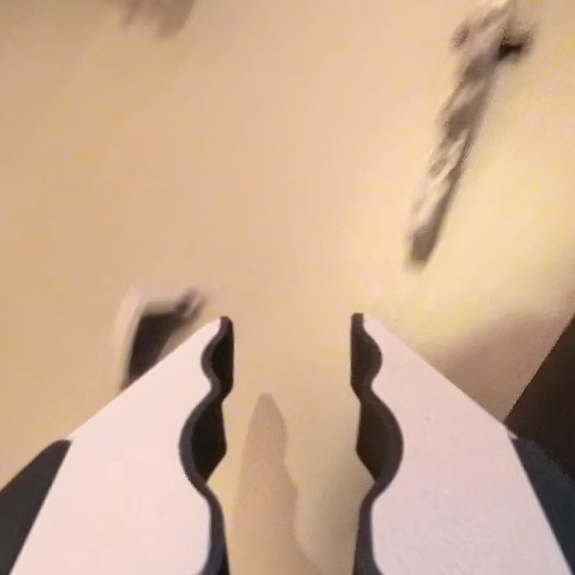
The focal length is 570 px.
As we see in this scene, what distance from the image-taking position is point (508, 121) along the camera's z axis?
0.20 meters

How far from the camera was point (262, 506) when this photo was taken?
191mm

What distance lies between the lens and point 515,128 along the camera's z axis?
0.667ft

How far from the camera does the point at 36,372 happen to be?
22.4cm

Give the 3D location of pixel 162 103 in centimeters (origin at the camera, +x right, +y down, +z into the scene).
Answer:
(-4.9, -6.8, 23.8)

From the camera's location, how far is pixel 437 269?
0.649ft

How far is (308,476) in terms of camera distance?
19.0 cm

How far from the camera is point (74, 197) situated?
0.778 ft

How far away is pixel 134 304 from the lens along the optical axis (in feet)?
0.64

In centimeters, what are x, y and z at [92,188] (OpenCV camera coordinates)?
(-7.7, -3.6, 23.6)

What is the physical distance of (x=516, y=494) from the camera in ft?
0.26
